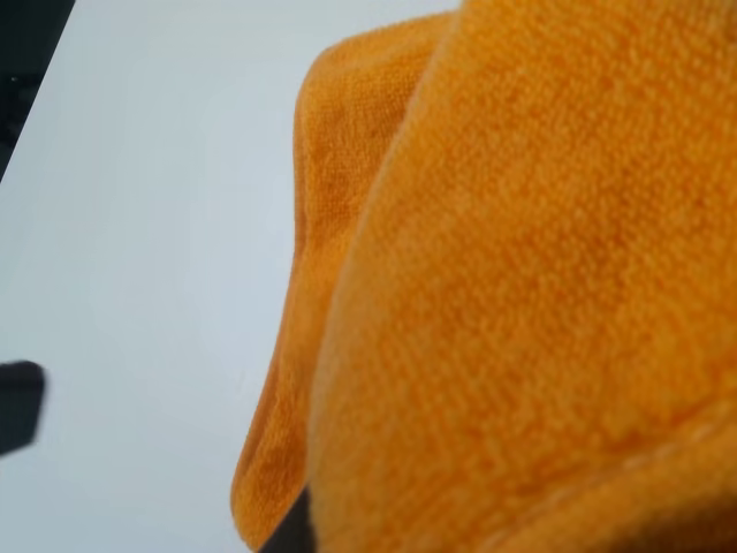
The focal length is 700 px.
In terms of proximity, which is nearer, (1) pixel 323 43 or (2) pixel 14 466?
(1) pixel 323 43

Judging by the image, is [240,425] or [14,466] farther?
[14,466]

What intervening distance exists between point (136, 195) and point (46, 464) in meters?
0.12

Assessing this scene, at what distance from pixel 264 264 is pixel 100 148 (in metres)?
0.13

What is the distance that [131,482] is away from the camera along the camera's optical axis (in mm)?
264

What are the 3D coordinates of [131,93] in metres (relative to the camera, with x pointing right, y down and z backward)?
(-0.104, -0.080, -0.308)

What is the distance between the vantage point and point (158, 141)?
0.947 feet

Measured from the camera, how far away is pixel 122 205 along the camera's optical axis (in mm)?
299

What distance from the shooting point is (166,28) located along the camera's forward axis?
0.30 meters

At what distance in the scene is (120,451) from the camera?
0.892ft

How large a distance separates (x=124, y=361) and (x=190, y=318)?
0.141 feet

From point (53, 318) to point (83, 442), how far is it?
0.212ft

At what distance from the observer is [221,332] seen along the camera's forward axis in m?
0.24

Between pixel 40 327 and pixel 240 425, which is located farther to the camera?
pixel 40 327

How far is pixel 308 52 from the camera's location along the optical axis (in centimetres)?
23.6

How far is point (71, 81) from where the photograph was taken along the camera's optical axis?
34.6 centimetres

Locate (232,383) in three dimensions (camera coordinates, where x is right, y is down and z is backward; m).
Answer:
(-0.047, 0.035, -0.236)

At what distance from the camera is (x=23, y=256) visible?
35.1 cm

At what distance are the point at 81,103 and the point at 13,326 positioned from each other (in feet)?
0.37

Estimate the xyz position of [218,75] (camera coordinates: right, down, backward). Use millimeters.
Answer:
(-58, -77, -268)

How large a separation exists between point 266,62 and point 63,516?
200mm
